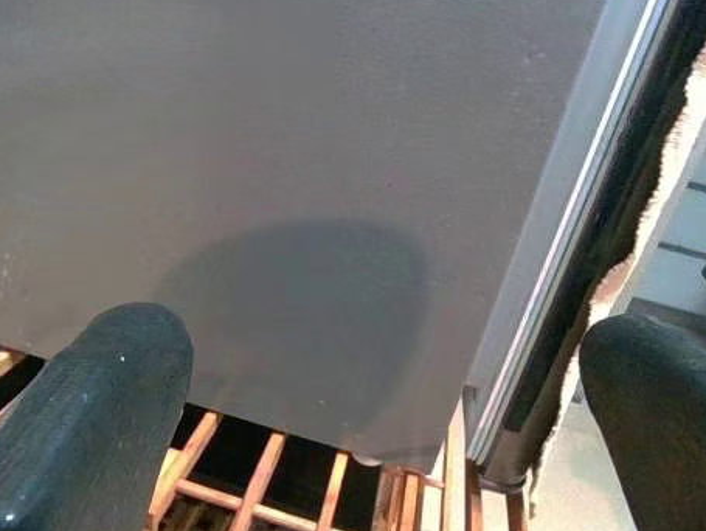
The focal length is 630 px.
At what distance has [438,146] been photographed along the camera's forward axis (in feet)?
1.06

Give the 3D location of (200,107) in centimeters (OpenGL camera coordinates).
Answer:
(-8.2, 8.4, -33.9)

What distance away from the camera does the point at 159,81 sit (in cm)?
33.7

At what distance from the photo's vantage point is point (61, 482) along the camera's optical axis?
0.195 ft

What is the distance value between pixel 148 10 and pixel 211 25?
35 millimetres

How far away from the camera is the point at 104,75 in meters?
0.34

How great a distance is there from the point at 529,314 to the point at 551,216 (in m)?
0.06

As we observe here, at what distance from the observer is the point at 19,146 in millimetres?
370

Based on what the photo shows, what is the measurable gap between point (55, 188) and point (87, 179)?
25 mm

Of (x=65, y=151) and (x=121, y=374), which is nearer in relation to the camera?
(x=121, y=374)

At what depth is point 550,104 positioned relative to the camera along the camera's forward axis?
0.31m

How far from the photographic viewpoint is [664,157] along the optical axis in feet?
0.97

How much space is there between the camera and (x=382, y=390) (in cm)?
39.7

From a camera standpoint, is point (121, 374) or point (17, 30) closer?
point (121, 374)

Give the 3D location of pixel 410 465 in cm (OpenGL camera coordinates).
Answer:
(3.8, -13.3, -41.9)

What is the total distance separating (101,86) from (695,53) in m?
0.29

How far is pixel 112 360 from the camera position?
77mm

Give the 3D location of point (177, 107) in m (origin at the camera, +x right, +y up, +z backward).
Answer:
(-0.095, 0.085, -0.341)

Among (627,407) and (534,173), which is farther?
(534,173)

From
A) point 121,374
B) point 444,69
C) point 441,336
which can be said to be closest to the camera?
point 121,374

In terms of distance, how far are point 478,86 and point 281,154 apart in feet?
0.35

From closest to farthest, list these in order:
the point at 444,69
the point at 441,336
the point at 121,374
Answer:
the point at 121,374, the point at 444,69, the point at 441,336

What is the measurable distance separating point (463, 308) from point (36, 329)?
0.29 metres
